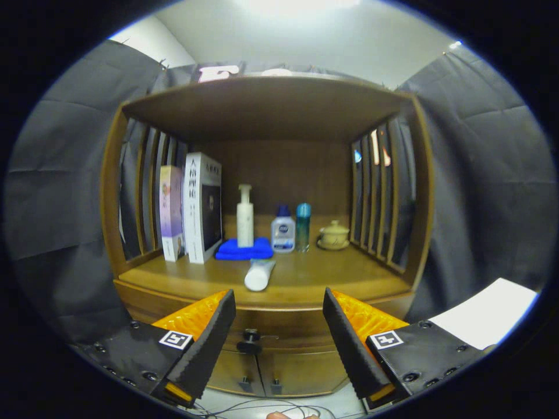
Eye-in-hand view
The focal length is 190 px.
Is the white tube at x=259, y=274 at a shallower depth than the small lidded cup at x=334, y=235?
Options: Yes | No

Yes

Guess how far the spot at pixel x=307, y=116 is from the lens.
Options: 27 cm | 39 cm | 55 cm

39 cm

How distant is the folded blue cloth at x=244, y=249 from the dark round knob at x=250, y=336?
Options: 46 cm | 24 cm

24 cm

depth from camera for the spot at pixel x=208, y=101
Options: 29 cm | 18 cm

29 cm

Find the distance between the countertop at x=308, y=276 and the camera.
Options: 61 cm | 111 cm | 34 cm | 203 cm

34 cm

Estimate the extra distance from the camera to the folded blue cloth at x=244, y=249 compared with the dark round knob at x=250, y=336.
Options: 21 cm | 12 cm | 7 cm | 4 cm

21 cm

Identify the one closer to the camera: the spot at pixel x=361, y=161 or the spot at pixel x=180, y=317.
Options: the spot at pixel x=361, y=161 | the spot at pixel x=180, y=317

the spot at pixel x=180, y=317

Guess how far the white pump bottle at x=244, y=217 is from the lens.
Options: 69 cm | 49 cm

49 cm

